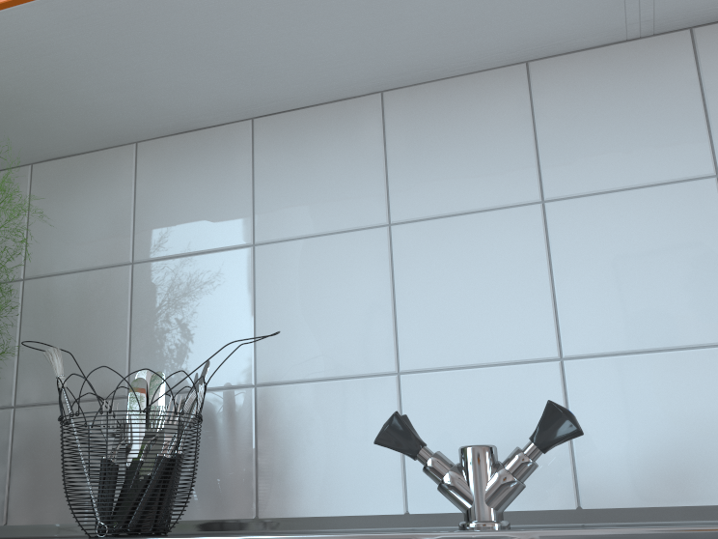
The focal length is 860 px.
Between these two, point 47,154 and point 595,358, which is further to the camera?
point 47,154

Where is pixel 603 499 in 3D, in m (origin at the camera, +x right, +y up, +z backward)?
(0.26, -0.24, -0.92)

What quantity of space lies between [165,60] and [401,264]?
0.38 m

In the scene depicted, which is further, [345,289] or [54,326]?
[54,326]

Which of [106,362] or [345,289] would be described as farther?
[106,362]

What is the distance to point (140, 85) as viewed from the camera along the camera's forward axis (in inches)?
42.2

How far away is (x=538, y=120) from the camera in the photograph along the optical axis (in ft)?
3.44

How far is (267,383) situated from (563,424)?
0.39 metres

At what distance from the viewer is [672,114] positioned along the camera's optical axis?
3.28 feet

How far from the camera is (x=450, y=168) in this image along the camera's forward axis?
1.07 m

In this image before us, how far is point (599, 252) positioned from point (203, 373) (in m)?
0.48

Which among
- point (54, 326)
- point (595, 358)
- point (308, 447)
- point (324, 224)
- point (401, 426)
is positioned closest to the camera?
point (401, 426)

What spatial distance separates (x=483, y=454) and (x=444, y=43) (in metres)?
0.48

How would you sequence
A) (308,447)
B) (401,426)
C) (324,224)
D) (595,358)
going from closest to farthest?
(401,426) → (595,358) → (308,447) → (324,224)

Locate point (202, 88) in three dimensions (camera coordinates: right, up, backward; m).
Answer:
(-0.20, 0.23, -1.09)

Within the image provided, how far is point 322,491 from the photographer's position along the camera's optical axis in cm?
101

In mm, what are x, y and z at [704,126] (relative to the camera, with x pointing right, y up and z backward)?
(386, 161, -986)

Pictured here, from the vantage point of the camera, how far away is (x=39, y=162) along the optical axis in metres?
1.28

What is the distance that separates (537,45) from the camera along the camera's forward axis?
1.04 m

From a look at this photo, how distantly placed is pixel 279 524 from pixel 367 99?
21.6 inches

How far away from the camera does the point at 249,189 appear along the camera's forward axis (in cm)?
115

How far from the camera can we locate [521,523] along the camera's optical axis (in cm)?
93

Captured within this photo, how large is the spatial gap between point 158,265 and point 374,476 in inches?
16.4
